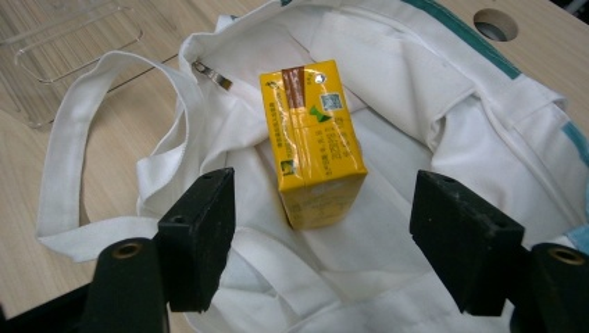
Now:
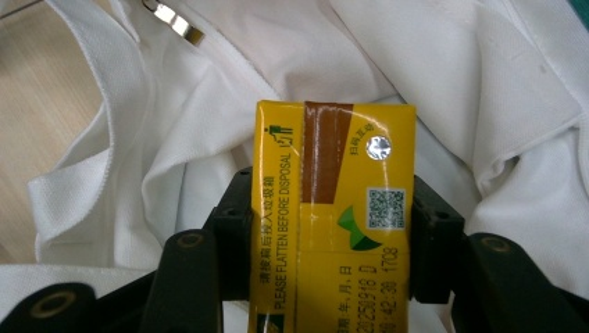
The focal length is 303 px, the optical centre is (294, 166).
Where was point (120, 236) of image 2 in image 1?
hidden
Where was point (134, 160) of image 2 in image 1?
[195, 152]
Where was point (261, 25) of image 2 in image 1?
hidden
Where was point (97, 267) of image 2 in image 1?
hidden
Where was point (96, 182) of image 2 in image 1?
[175, 162]
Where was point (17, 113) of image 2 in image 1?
[111, 148]
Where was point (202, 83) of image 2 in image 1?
[233, 111]
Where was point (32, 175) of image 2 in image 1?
[120, 186]
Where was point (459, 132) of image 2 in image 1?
[410, 118]
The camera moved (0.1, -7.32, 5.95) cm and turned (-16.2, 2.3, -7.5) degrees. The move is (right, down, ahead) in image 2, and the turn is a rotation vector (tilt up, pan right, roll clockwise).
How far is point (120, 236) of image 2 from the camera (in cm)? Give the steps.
Match in image 1: hidden, so can't triangulate
Estimated depth ≈ 13.6 cm
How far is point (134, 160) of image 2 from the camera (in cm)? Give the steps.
Match in image 1: (195, 152)
Lens distortion: small
With the camera's turn undone = (195, 152) rotated by (16.2, -2.3, 7.5) degrees = (183, 47)
Shift in y = 47 - 160 = -113 px
Pixels from centre = 47 - 166 = -119 px
Depth = (focal length × move down - pixels from centre × move ahead) / shift = (303 × (-7.32) - (-119) × 5.95) / (-113) = (-2217.96 - (-708.05)) / (-113) = -1509.91 / (-113) = 13.4 cm
